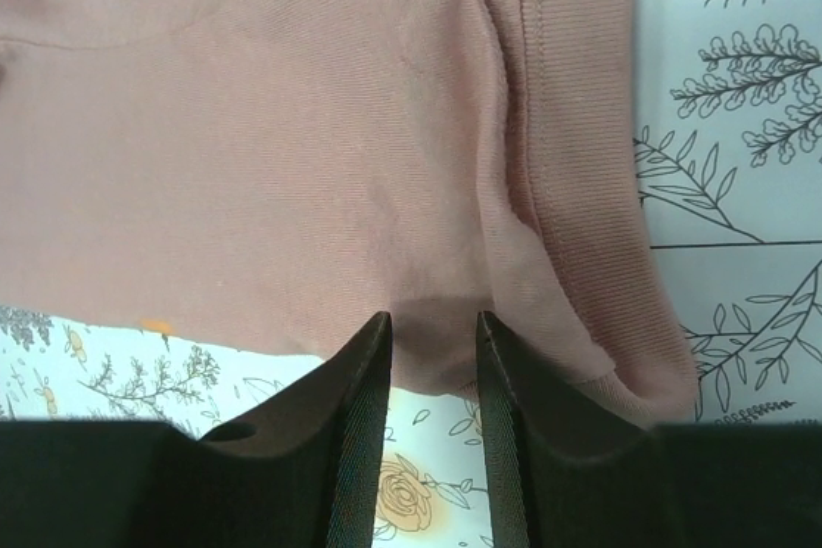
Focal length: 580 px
> How far off is the floral cloth at (x=772, y=145) from the hand's fingertips (mm)?
86
